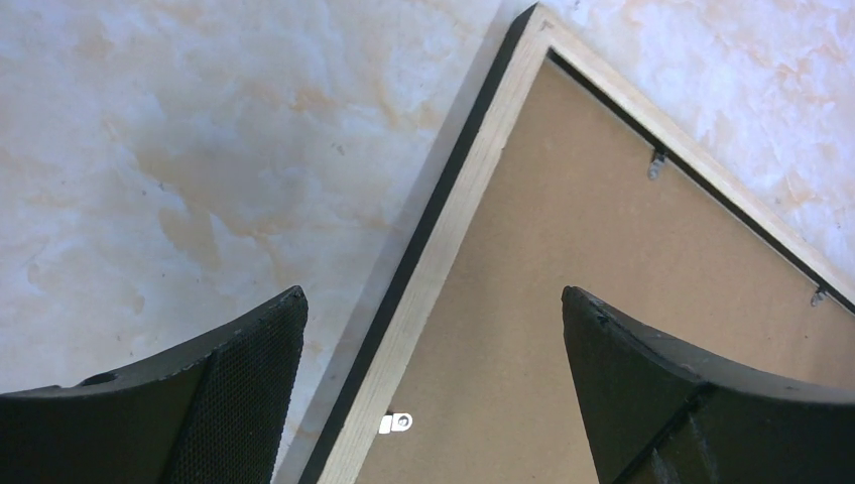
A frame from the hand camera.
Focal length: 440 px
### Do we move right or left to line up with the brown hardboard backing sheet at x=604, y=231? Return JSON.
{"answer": "right"}

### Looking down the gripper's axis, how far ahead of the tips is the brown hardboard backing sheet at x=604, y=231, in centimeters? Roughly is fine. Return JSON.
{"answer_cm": 8}

